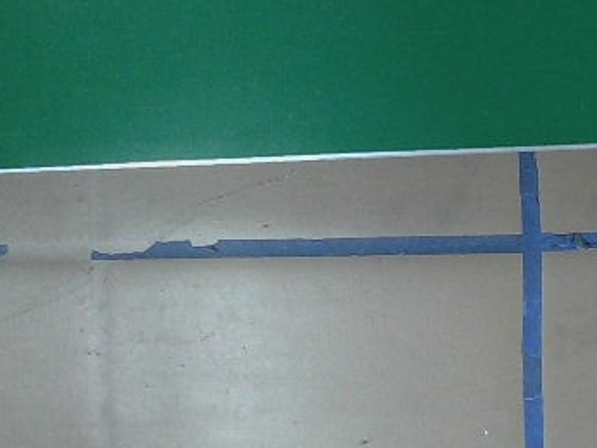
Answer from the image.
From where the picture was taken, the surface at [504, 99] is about 35.2 centimeters away.
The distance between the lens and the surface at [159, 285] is 47.2 centimeters.
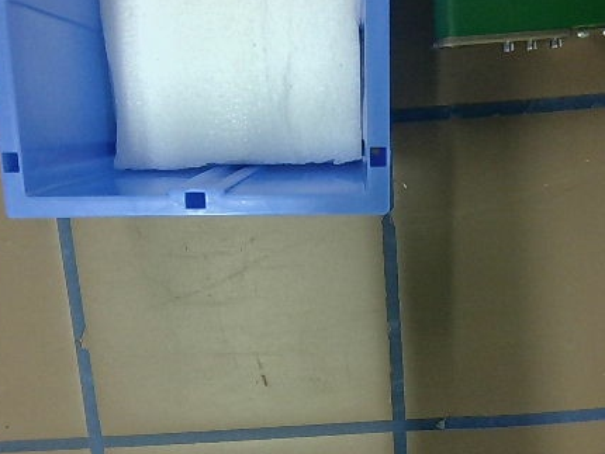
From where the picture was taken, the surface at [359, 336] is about 49.5 centimeters away.
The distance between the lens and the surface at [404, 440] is 50.7 centimeters.
